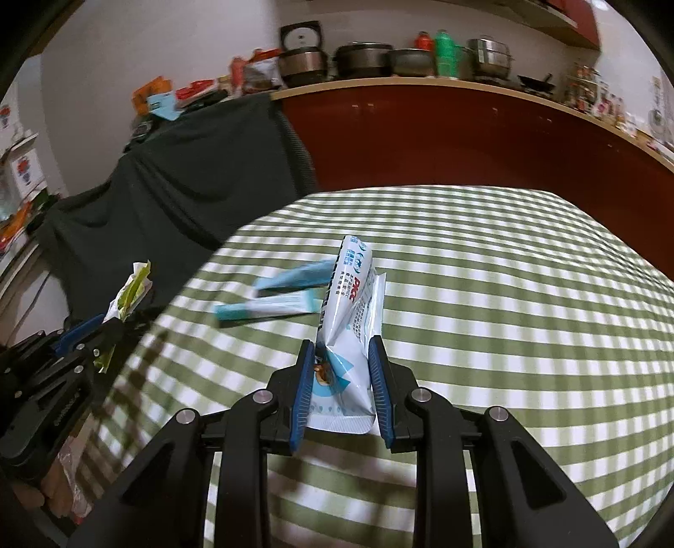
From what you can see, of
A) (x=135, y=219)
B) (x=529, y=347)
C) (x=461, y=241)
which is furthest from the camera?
(x=135, y=219)

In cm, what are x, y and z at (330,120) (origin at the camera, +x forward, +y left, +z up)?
(98.6, 4.2, 72.9)

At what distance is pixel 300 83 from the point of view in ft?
3.138

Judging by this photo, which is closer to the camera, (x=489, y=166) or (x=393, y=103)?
(x=393, y=103)

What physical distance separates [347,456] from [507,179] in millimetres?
1535

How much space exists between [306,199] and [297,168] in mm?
823

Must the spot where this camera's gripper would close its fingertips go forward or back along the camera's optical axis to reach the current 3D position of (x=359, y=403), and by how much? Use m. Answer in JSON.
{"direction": "back", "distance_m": 0.032}

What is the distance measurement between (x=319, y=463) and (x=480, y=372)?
0.118 metres

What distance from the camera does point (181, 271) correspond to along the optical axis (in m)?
1.245

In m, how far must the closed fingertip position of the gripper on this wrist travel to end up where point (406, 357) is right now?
0.060

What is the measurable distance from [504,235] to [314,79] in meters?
1.195

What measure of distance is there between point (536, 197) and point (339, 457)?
0.483 m

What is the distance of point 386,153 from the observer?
3.607 ft

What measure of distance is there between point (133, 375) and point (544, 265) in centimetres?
41.7

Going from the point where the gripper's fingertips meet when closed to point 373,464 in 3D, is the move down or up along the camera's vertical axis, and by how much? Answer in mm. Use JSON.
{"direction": "down", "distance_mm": 64}

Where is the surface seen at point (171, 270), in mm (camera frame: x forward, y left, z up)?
(1214, 940, 73)

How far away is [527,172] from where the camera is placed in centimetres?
108.8

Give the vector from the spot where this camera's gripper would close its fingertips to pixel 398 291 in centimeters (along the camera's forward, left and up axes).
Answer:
(8.0, -4.7, 3.0)

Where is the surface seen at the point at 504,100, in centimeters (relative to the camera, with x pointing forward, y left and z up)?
(84.7, -82.6, 92.2)

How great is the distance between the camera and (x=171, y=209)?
1142mm

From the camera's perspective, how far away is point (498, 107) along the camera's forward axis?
2.885 feet

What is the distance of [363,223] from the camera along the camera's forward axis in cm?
31.5

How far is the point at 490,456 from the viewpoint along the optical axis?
0.162 feet

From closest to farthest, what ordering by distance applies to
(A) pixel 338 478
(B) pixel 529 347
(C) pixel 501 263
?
1. (A) pixel 338 478
2. (B) pixel 529 347
3. (C) pixel 501 263

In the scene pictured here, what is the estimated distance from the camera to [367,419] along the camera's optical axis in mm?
98

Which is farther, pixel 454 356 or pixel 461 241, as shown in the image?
pixel 461 241

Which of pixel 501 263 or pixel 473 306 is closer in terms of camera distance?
pixel 473 306
